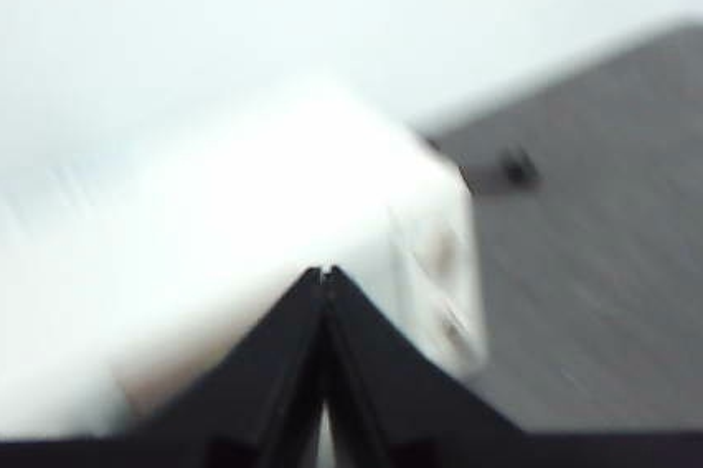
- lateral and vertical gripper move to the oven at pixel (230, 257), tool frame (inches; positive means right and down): (-2.5, 7.2)
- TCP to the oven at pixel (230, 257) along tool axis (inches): 13.6
